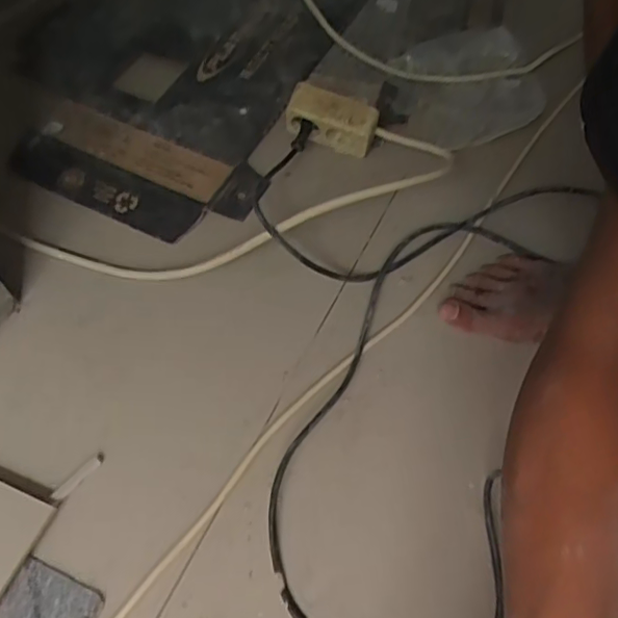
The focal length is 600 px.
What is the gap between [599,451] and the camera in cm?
32.2

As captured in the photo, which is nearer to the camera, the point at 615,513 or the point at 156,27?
the point at 615,513

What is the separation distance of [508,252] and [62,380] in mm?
484

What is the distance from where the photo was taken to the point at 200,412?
0.565 meters

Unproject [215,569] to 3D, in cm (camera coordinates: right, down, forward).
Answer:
(-7.8, 21.9, 49.9)

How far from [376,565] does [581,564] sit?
235 millimetres

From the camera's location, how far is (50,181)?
2.231 ft

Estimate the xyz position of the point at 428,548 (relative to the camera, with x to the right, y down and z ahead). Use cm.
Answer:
(10.3, 20.8, 51.5)

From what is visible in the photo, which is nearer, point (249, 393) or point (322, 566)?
point (322, 566)

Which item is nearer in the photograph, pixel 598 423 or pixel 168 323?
pixel 598 423

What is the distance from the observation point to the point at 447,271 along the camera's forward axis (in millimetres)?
658

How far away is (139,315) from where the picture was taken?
607 millimetres

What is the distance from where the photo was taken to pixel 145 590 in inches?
19.45

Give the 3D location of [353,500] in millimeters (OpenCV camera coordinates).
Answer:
(40, 173, 534)

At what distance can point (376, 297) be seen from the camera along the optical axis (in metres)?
0.632

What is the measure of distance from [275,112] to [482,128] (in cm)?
26.0

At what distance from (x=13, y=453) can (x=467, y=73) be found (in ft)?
2.352

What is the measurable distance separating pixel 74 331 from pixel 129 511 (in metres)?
0.190

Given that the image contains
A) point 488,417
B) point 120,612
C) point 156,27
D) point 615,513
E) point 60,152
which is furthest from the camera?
point 156,27

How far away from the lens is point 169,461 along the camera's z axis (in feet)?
1.774

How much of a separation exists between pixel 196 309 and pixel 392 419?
22.9cm

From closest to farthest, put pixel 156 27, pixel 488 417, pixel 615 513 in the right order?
pixel 615 513, pixel 488 417, pixel 156 27

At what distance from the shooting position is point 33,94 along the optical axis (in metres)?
0.738
